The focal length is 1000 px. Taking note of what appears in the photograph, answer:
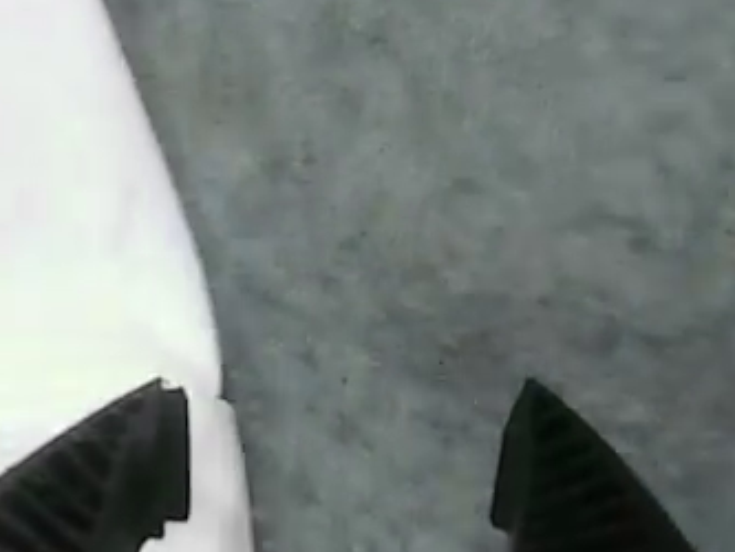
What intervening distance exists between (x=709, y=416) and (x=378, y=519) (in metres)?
0.06

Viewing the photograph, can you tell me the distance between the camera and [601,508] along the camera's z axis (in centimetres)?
11.0

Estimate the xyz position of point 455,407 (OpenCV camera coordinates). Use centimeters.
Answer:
(1.6, 2.4, 18.3)

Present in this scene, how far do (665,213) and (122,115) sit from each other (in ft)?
0.32

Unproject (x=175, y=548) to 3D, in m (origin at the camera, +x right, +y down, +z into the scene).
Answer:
(-0.034, 0.049, 0.176)

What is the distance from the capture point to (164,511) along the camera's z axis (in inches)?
4.74

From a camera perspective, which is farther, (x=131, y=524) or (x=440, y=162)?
(x=440, y=162)

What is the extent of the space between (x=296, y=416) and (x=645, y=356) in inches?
2.50

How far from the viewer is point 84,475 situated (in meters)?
0.11

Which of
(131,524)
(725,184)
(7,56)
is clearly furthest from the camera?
(725,184)

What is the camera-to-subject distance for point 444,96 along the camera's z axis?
0.18 meters

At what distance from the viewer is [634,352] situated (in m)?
0.19

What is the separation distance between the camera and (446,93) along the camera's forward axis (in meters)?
0.18

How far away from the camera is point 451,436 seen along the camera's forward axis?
18.4 cm

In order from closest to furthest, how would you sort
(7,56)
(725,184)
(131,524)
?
(131,524), (7,56), (725,184)

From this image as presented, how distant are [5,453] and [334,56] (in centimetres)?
9.1

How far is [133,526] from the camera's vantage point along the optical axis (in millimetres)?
110

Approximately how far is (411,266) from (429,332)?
0.040ft

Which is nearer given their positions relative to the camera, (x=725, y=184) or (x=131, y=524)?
(x=131, y=524)

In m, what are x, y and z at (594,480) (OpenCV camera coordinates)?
(0.025, 0.023, 0.115)

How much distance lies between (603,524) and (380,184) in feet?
0.28

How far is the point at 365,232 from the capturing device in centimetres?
17.8
